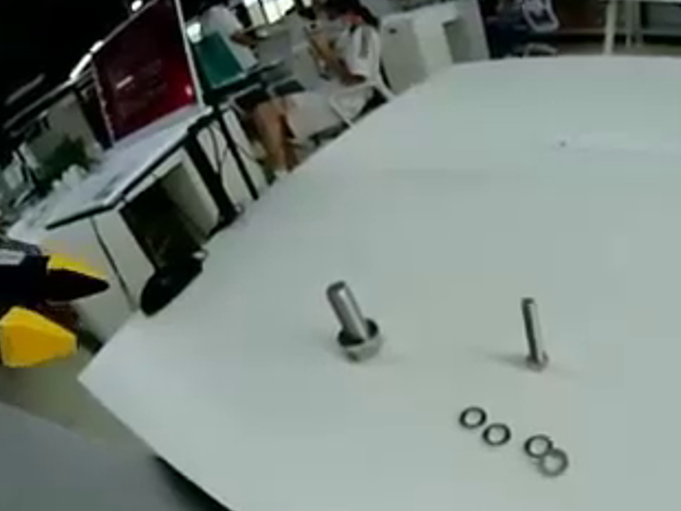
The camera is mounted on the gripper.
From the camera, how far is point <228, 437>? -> 37.5 cm
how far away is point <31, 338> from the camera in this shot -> 21.6 cm
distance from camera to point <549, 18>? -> 388.6 cm
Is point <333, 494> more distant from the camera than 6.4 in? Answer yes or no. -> yes
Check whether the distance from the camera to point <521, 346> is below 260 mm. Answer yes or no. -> no
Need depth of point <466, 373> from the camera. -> 33.3 cm
